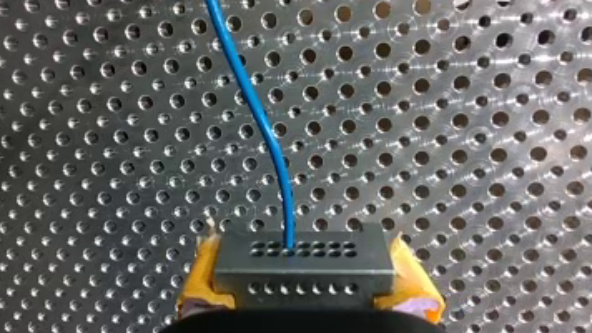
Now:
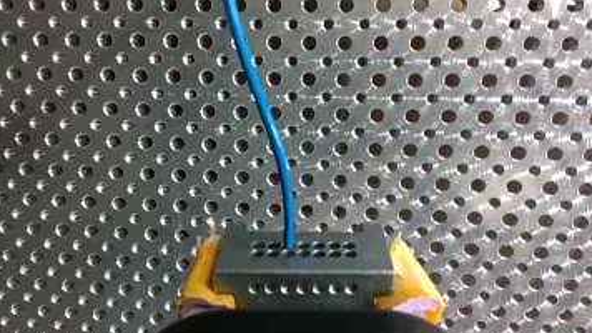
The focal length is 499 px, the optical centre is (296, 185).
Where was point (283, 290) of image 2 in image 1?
moved
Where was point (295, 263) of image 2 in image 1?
moved
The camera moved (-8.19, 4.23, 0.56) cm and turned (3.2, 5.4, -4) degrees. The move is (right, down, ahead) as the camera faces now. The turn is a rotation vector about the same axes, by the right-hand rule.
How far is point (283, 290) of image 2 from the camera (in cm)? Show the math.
Same point in image 1: it moved, so can't triangulate
Depth: about 12.2 cm
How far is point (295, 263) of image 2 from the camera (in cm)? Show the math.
Same point in image 1: it moved, so can't triangulate
Depth: about 12.2 cm
